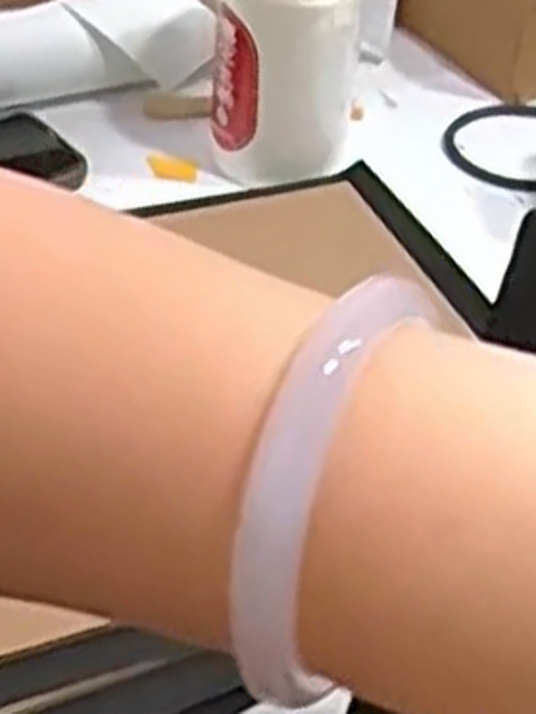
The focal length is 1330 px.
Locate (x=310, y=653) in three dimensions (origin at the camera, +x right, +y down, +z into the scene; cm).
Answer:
(0.8, 5.4, 24.8)

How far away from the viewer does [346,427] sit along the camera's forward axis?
0.232 metres

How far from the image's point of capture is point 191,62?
833 millimetres

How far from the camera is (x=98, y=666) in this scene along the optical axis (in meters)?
0.510

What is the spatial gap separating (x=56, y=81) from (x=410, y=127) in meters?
0.225

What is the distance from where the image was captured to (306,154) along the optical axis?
29.89 inches

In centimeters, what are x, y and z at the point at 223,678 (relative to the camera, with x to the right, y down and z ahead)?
(-1.6, 12.1, 51.2)

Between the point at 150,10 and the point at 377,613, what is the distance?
0.629 meters

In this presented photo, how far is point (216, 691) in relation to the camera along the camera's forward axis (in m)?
0.509

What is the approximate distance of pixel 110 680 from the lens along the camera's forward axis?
50.8 centimetres

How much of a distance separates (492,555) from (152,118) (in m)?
0.635

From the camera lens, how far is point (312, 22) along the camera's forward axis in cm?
70.0

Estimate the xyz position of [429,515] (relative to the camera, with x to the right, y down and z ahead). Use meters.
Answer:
(0.027, 0.027, 0.226)

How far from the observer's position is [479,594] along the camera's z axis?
0.225 meters

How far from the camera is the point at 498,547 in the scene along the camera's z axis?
224 millimetres
